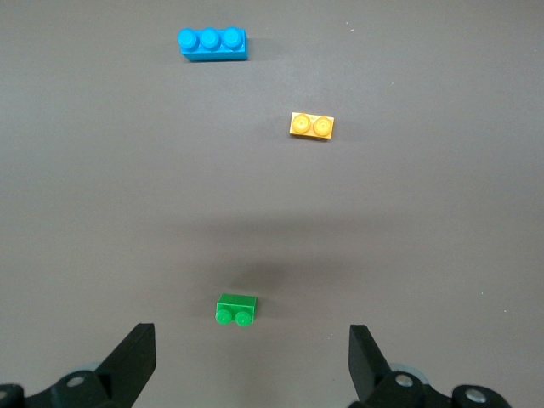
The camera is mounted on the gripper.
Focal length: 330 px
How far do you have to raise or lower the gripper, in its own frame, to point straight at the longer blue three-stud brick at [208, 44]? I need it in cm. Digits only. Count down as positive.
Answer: -26.5
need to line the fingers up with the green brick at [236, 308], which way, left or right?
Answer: left
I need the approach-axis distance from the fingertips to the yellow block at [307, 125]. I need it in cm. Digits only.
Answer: 32.4
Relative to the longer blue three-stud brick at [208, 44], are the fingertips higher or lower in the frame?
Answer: lower
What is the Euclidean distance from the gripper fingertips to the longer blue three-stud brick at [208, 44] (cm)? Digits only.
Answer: 42.5
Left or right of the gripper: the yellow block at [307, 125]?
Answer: right
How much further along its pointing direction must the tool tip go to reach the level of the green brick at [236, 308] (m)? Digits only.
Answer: 0.371
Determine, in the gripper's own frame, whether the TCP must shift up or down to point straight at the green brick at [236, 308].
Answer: down
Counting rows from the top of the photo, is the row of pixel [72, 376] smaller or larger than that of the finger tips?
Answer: larger
